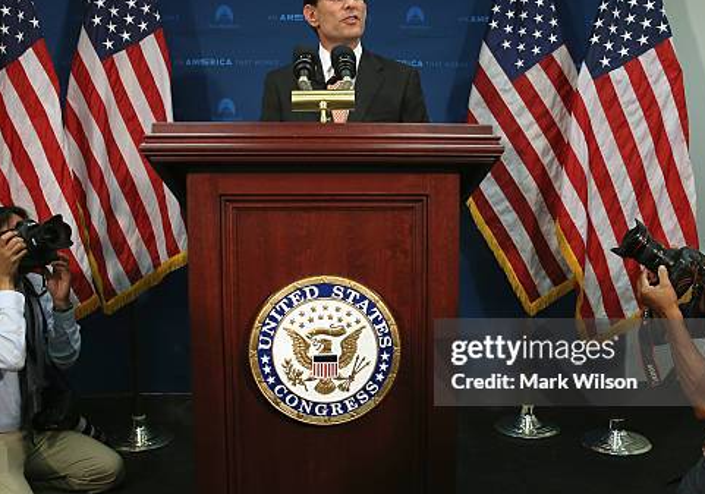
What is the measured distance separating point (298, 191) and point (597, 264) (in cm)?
224

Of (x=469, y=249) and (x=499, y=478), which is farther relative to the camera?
(x=469, y=249)

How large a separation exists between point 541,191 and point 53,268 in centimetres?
200

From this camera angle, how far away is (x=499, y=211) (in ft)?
10.9

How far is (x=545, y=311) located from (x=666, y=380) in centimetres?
63

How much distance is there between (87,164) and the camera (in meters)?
3.23

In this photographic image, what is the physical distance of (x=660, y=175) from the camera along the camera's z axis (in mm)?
3150

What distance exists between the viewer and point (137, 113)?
3218mm

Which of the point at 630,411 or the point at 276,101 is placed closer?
the point at 276,101

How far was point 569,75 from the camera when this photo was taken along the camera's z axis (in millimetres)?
3375

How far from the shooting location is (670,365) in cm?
356

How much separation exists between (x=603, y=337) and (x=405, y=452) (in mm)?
2147

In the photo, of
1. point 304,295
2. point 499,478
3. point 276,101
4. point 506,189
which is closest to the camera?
point 304,295

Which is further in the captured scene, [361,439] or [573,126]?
[573,126]

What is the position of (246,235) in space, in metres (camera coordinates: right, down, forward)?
(-0.17, -0.02, 1.22)

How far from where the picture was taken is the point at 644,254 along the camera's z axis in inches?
76.9

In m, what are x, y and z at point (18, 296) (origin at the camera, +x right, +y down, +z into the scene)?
(-0.93, 0.14, 2.14)

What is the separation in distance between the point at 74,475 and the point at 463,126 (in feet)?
6.69

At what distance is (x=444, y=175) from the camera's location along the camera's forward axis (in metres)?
1.22

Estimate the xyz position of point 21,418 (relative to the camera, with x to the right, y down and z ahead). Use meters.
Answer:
(-1.05, 0.54, 2.43)

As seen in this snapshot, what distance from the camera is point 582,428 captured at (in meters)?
3.33

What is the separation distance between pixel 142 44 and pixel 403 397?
2.45m

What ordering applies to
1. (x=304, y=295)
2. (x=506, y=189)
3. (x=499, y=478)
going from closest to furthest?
(x=304, y=295) < (x=499, y=478) < (x=506, y=189)
